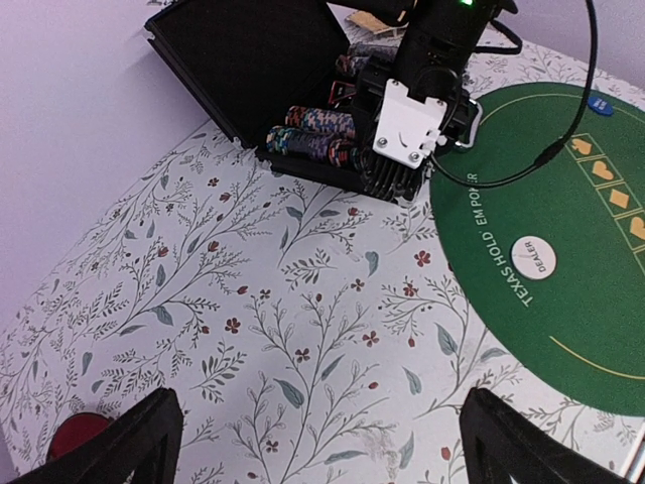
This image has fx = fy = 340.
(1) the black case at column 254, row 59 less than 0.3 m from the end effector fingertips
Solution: No
